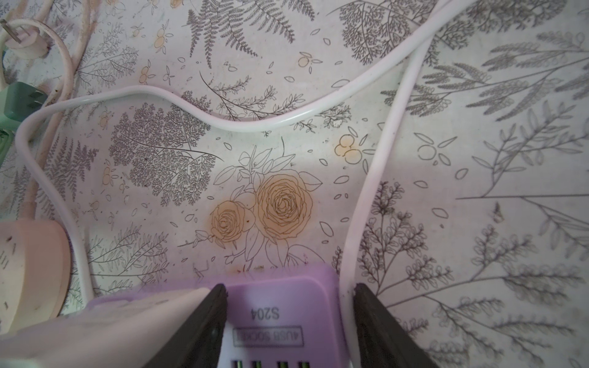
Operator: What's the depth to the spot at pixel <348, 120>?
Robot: Approx. 12.5 cm
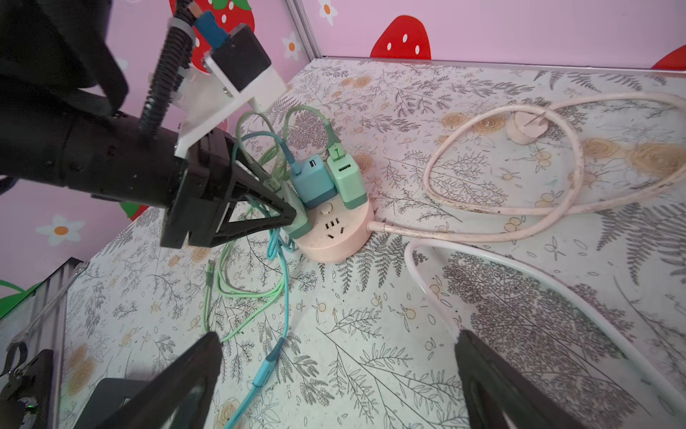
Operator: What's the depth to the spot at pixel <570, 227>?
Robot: Approx. 20.7 cm
